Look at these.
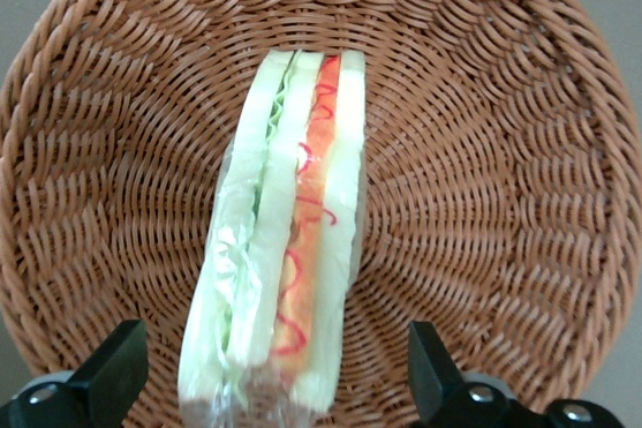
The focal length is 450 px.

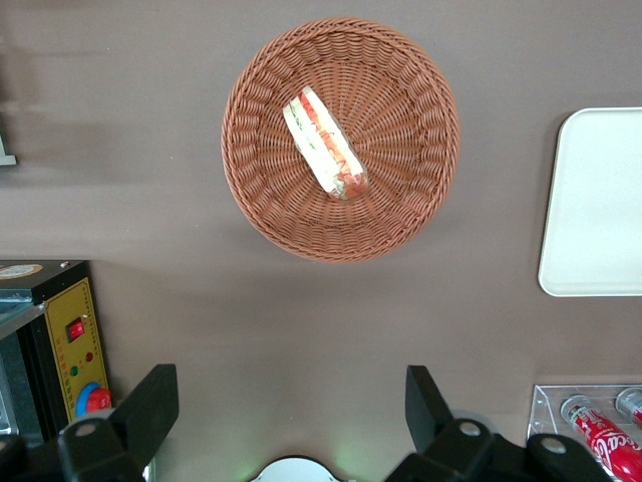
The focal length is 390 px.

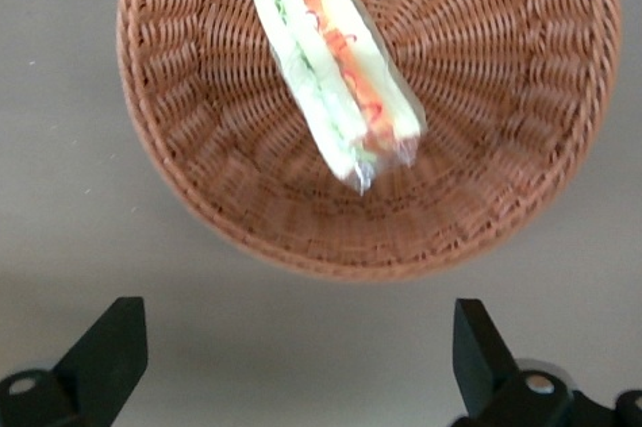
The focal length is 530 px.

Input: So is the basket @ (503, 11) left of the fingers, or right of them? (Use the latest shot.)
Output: I'd say right.
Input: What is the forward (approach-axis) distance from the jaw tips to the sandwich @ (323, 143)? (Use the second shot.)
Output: It's 0.297m.
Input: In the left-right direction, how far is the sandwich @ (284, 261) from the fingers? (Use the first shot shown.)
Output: Something like 0.002m right.
